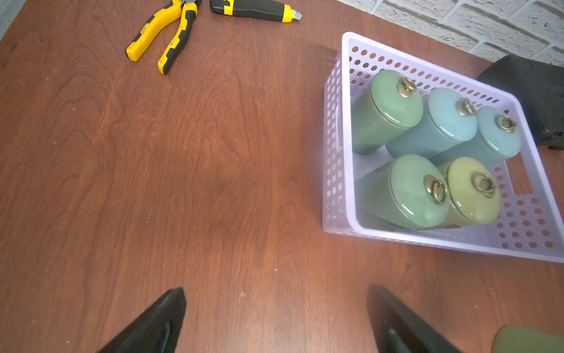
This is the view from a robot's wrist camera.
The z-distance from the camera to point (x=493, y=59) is 557 mm.
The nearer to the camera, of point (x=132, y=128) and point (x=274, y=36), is point (x=132, y=128).
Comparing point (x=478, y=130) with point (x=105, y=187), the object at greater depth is point (x=478, y=130).
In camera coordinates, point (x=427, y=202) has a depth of 206 mm.
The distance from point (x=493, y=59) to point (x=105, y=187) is 924 mm.
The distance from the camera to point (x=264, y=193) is 261 mm.
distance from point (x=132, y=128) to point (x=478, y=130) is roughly 469 mm
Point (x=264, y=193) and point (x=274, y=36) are 268 mm apart.
